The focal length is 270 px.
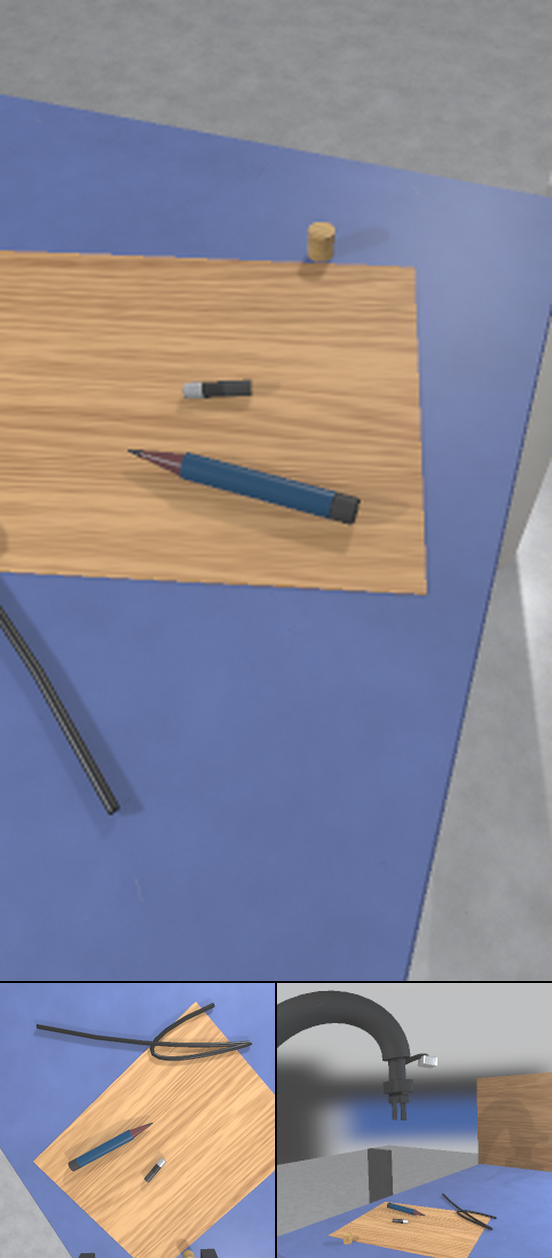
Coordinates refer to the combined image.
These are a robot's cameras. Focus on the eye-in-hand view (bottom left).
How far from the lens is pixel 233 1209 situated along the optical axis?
1.355ft

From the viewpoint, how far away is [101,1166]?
0.425m

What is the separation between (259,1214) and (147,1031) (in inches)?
13.43

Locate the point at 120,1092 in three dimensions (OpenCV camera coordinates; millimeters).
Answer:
(-25, -41, 420)

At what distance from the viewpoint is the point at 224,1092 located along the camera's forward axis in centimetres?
40.9

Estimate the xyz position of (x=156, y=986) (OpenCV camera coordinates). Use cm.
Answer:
(2.9, -19.3, 41.3)

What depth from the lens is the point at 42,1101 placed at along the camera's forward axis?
1.412 feet

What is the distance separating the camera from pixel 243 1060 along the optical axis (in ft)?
1.330

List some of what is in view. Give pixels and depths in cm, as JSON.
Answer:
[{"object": "battery", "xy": [155, 1170], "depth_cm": 40.9}, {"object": "marker", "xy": [106, 1148], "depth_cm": 40.7}]

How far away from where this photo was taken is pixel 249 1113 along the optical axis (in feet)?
1.334

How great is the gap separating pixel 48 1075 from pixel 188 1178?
0.269 metres

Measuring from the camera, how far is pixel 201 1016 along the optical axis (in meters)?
0.409

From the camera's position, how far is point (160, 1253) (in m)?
0.422
